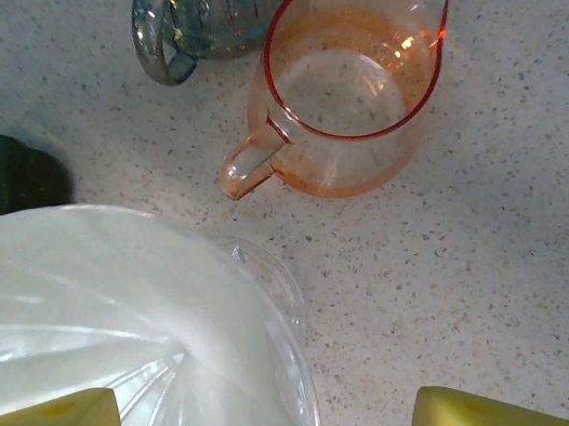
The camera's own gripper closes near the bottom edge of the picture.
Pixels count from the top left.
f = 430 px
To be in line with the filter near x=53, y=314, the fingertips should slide 5.9 centimeters to the left.
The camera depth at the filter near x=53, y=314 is 11.7 centimeters.
